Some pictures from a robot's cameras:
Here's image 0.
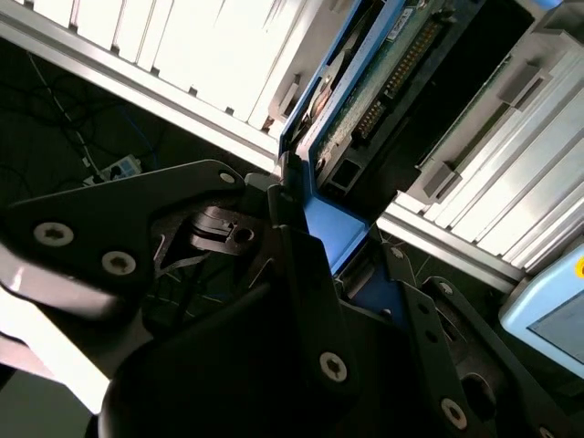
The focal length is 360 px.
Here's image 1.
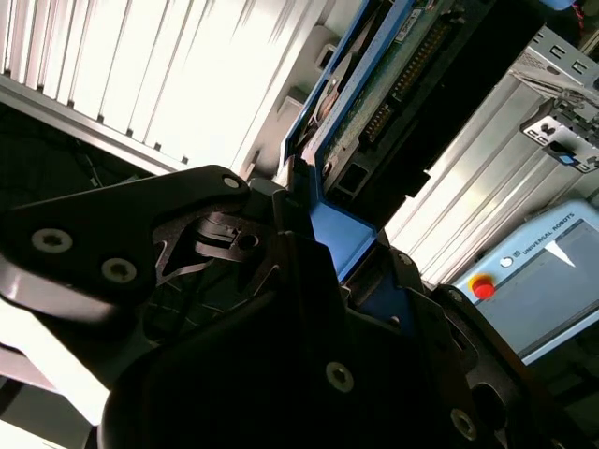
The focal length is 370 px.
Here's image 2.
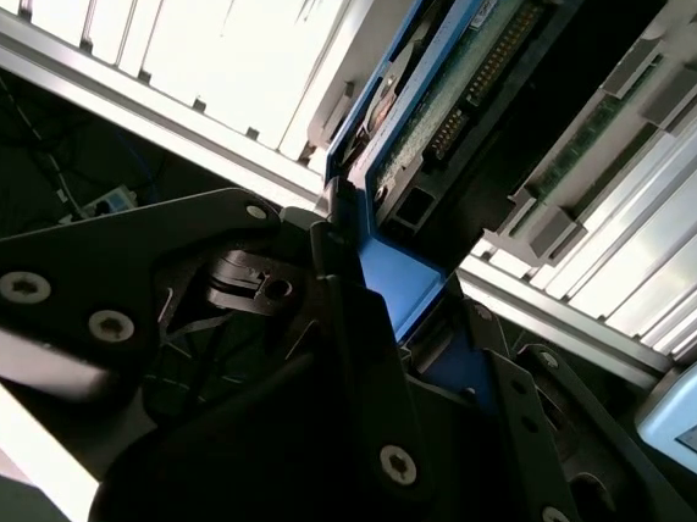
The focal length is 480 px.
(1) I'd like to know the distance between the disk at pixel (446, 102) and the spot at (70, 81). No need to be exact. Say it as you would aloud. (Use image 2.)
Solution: thirty centimetres
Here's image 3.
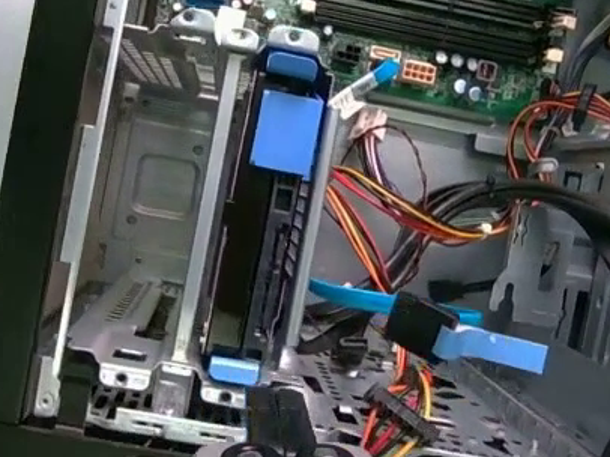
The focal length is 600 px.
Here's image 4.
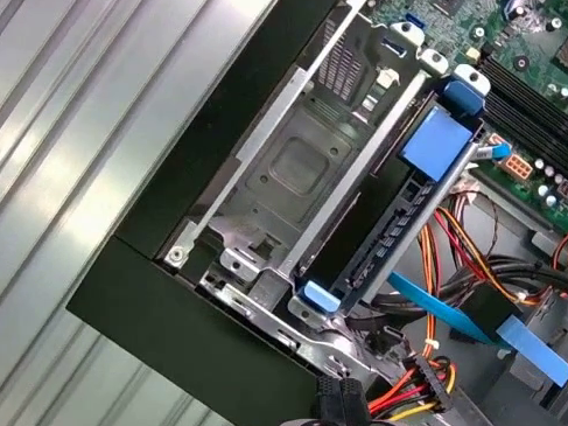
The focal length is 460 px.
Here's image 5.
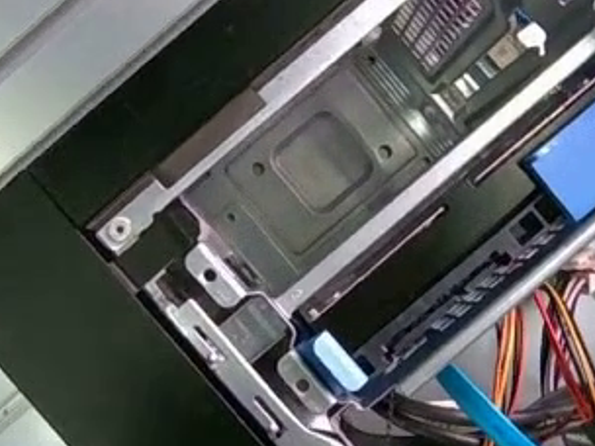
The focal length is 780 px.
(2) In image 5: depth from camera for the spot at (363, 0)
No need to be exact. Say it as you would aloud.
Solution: nineteen centimetres
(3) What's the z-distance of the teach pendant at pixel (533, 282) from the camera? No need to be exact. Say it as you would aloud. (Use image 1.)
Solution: fifty-five centimetres
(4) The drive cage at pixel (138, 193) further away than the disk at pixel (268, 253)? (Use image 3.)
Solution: yes
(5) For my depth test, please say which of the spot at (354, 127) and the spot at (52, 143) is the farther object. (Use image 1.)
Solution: the spot at (52, 143)
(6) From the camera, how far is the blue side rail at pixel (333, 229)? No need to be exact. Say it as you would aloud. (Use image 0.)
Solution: thirteen centimetres
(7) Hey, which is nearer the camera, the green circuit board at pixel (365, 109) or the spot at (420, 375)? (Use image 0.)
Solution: the spot at (420, 375)
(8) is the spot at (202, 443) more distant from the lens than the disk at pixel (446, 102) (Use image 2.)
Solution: no
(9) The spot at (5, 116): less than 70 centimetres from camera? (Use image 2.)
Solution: no
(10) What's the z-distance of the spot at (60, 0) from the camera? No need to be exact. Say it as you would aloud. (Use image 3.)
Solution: seventeen centimetres
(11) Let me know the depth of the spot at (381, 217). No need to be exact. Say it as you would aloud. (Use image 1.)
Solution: fourteen centimetres
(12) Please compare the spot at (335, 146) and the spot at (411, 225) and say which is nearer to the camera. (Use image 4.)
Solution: the spot at (411, 225)
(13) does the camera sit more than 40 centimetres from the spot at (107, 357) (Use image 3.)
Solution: no
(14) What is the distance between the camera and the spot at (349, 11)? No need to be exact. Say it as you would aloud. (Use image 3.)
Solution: thirty-three centimetres
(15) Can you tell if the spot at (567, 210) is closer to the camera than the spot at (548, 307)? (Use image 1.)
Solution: yes
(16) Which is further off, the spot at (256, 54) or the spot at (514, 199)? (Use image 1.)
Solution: the spot at (514, 199)
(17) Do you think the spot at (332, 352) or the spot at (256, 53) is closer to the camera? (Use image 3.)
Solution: the spot at (256, 53)
